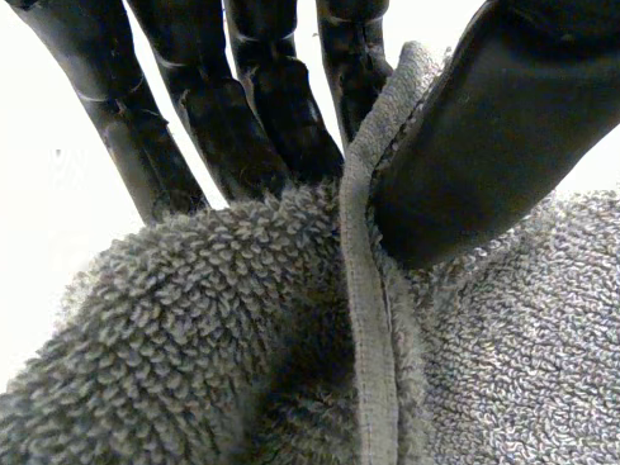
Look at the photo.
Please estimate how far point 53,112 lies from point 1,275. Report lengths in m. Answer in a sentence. I get 0.188 metres.
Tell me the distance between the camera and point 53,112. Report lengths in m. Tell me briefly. Depth: 0.571 metres.
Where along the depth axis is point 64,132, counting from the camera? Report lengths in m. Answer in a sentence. It's 0.580 metres away.
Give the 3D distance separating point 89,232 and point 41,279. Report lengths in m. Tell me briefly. approx 0.107 metres
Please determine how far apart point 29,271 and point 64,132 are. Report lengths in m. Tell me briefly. approx 0.163 metres
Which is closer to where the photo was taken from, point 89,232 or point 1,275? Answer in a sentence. It's point 1,275.
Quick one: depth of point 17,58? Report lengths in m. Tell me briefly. Somewhere near 0.547 metres.
